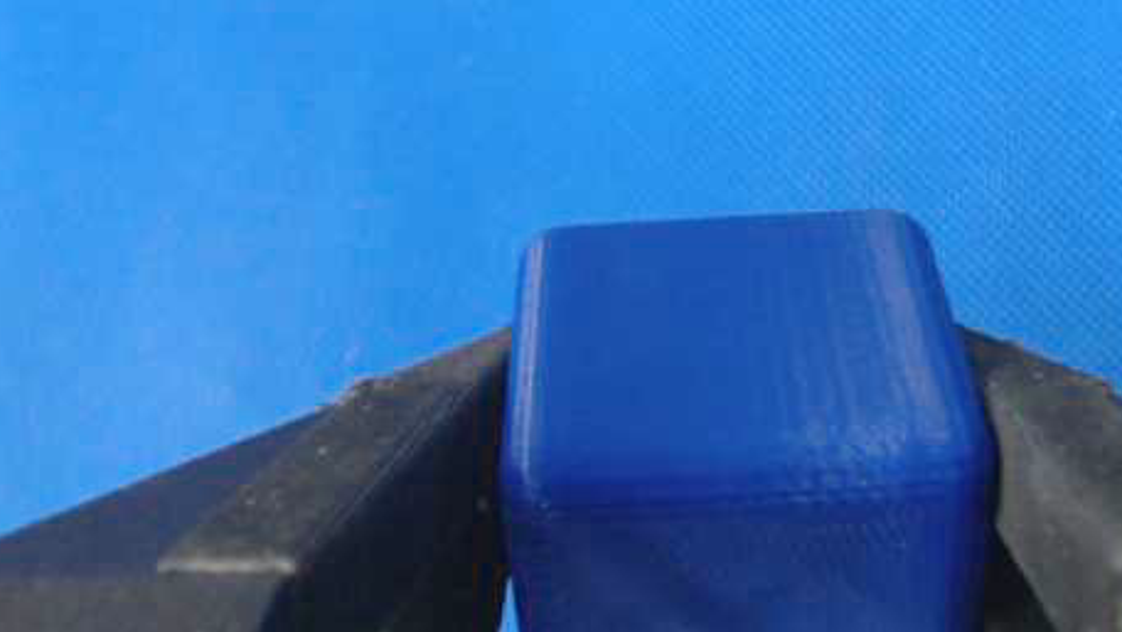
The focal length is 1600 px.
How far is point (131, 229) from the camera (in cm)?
22.1
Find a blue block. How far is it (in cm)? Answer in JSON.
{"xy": [751, 446], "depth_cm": 11.1}
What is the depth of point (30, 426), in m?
0.211
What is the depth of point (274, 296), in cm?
21.6
